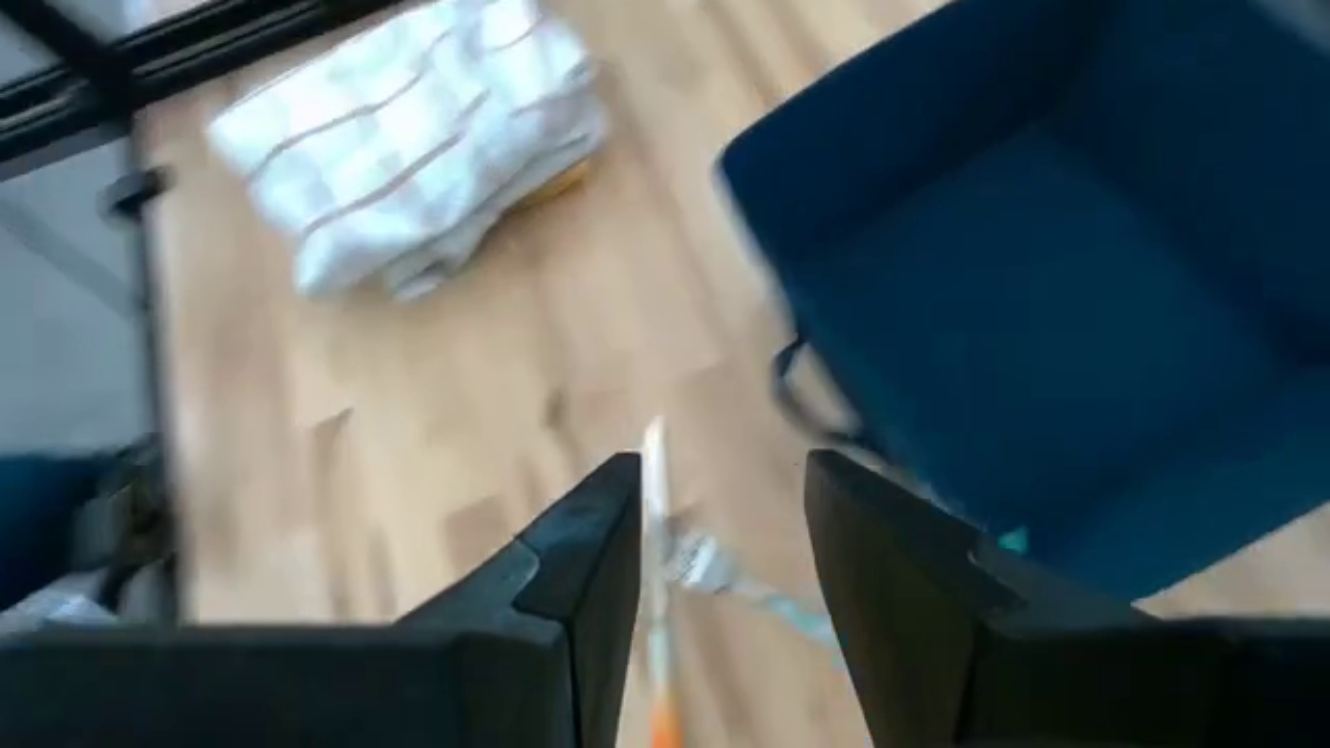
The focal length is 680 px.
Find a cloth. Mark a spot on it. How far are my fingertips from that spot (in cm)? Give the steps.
Where the fingertips would meet: pixel (726, 489), depth: about 10.9 cm
Cloth: pixel (412, 131), depth: about 47.0 cm
Ahead = object depth - fingertip depth = 47.0 - 10.9 = 36.1 cm
Right of the fingertips: about -18.4 cm
Down from the fingertips: about -18.7 cm
Total distance = sqrt(ahead^2 + right^2 + down^2) = sqrt(36.1^2 + (-18.4)^2 + (-18.7)^2) = 44.6 cm
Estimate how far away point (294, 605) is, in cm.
44.0
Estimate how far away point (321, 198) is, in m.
0.458
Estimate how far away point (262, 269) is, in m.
0.545
